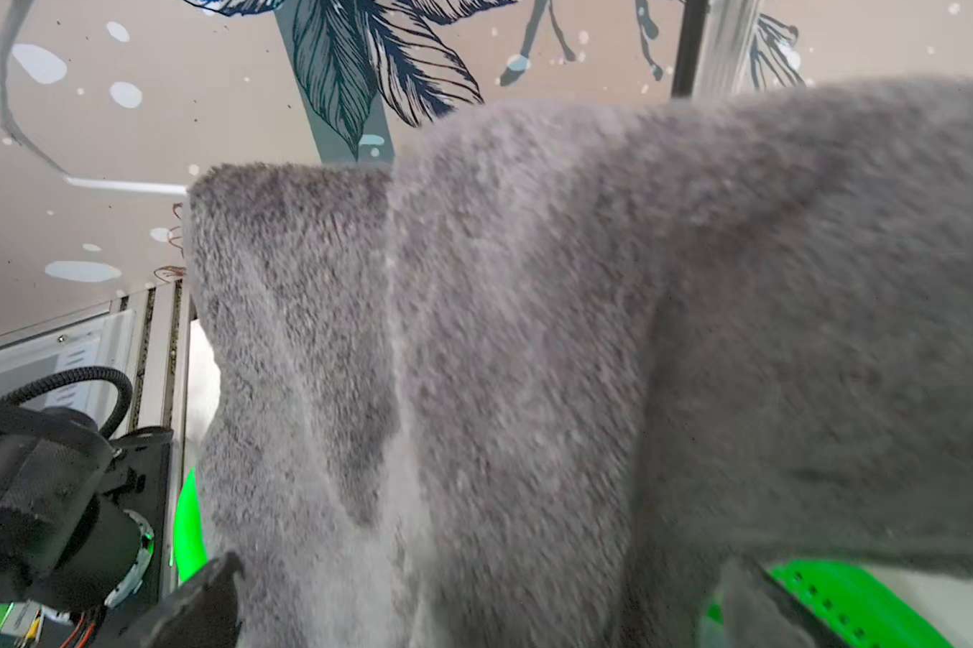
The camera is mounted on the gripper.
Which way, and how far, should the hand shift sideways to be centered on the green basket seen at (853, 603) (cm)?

17.4 cm to the right.

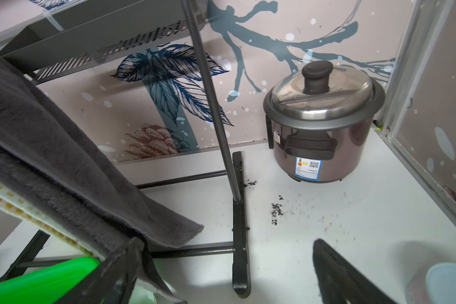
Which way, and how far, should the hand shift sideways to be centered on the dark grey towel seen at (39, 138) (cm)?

19.2 cm to the left.

